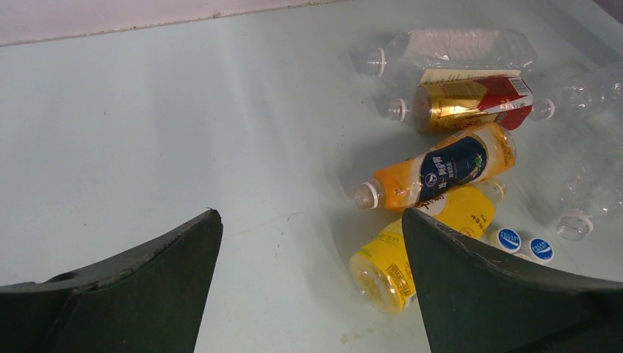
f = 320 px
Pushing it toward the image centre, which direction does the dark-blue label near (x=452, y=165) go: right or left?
left
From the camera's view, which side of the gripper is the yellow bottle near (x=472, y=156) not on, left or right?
left
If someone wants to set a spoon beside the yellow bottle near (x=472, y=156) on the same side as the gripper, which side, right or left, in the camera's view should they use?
left
